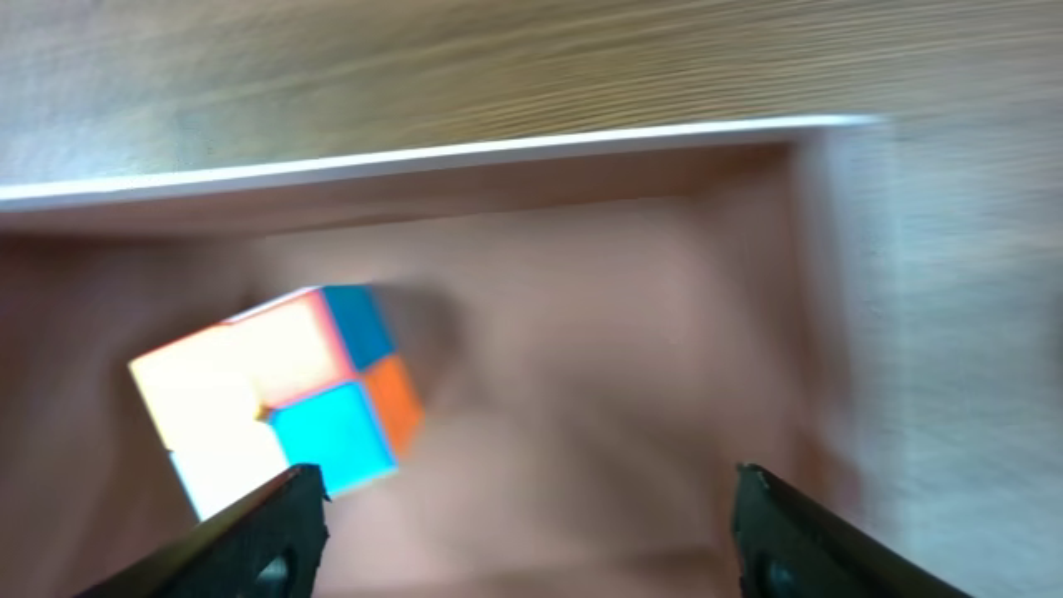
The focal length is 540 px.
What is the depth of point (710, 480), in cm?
19.1
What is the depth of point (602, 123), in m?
0.18
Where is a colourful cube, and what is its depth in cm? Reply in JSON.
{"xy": [274, 391], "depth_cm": 13.0}
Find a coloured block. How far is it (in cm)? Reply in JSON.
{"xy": [326, 429], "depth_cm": 13.2}
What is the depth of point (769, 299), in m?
0.19
